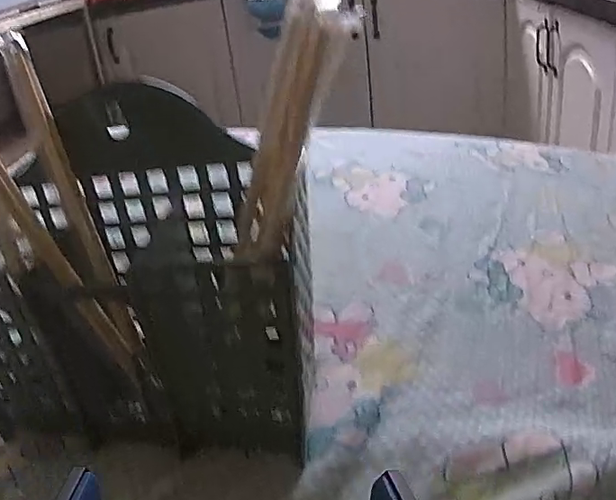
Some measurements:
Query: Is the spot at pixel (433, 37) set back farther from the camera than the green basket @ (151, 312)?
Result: Yes.
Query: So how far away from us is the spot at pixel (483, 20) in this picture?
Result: About 144.7 cm.
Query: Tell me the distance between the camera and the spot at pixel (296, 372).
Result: About 21.7 cm.
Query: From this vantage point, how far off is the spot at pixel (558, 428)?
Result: About 23.5 cm.
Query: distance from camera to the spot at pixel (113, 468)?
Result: About 23.9 cm.
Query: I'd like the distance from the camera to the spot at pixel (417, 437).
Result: About 24.3 cm.
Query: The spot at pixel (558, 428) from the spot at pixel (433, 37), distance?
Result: About 146.7 cm.
